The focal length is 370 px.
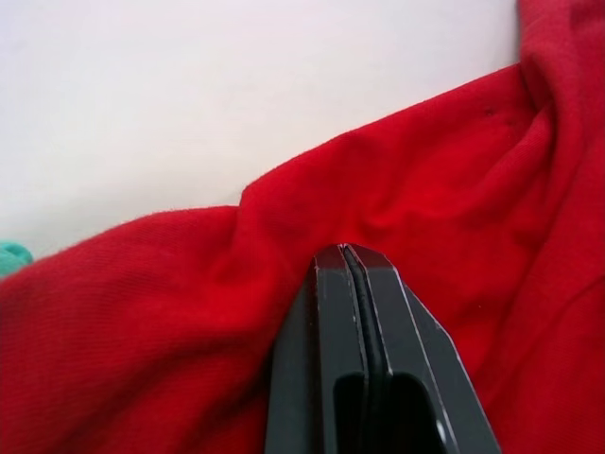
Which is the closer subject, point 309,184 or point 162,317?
point 162,317

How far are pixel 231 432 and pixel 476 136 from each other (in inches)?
4.11

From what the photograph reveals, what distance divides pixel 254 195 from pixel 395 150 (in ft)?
0.148

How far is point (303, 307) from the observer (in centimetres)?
6.7

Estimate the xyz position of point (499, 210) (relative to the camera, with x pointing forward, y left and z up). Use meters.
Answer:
(0.101, -0.054, 0.004)

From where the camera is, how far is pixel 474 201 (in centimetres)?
9.9

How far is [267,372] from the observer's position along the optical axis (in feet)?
0.223

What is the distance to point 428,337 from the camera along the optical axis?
0.061 m

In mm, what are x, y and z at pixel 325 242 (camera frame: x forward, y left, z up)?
(94, -6, -4)

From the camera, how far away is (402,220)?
9.9 centimetres

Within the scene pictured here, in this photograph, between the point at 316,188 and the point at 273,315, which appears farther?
the point at 316,188

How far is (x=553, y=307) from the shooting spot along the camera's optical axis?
84 millimetres

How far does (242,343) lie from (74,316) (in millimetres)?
28

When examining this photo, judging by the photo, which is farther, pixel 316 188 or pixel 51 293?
pixel 316 188

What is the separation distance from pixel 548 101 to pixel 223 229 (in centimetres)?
10.9

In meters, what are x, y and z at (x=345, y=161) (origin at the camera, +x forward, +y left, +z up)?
(0.105, -0.012, 0.018)

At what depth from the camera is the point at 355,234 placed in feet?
0.323

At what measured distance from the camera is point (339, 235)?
9.7 cm

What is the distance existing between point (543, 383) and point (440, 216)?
4.4 centimetres

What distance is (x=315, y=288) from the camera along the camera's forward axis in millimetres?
67
